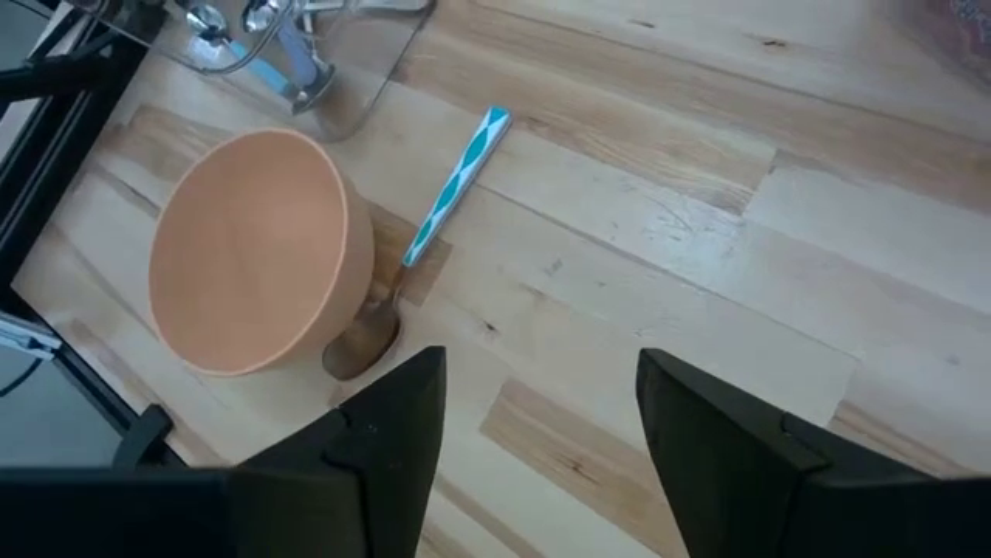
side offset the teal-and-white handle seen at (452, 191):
left 4.0 centimeters
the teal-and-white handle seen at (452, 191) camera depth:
32.5 centimeters
